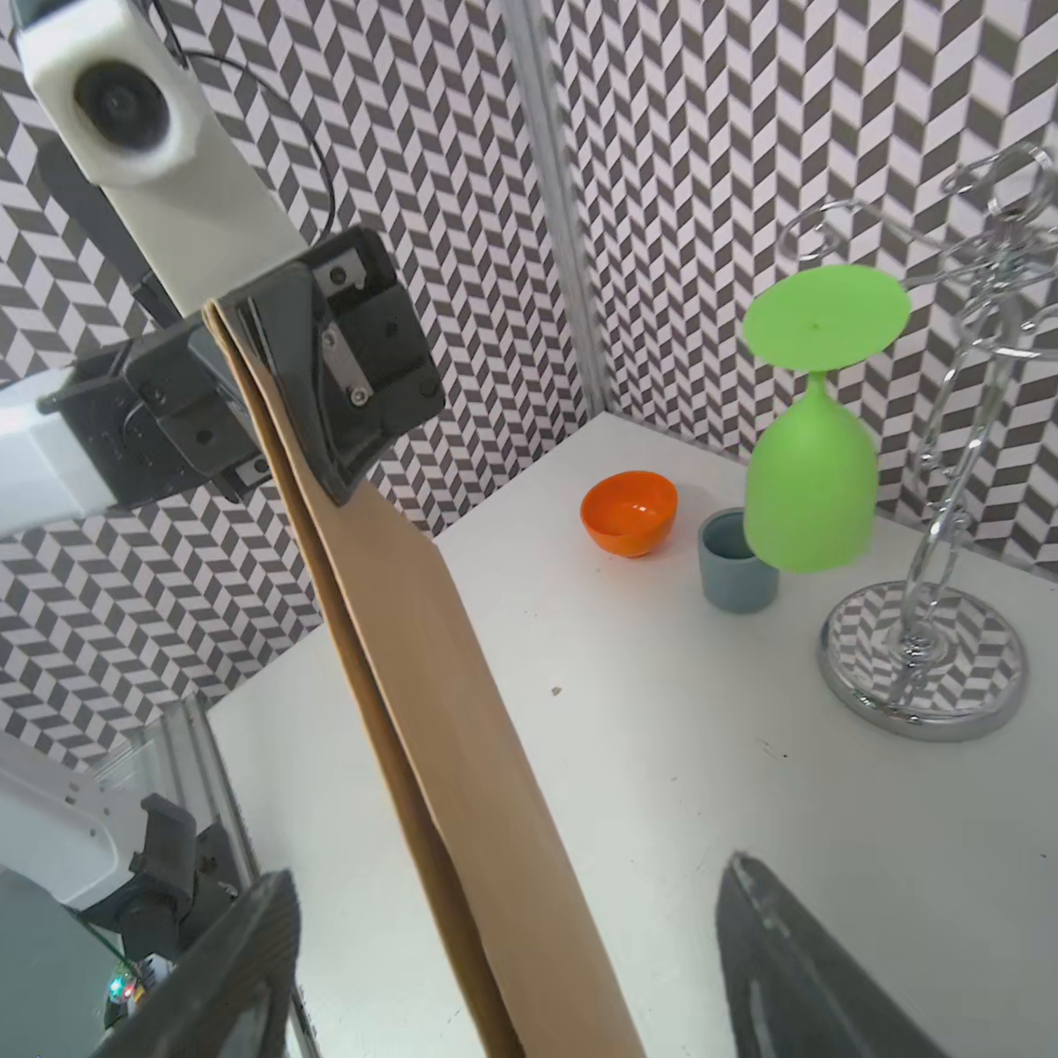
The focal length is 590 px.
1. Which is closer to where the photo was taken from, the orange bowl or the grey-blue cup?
grey-blue cup
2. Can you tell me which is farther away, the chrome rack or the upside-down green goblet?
chrome rack
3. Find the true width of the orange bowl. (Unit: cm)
10.8
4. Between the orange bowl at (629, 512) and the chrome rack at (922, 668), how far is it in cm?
32.4
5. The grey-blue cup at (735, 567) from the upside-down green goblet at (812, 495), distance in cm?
19.2
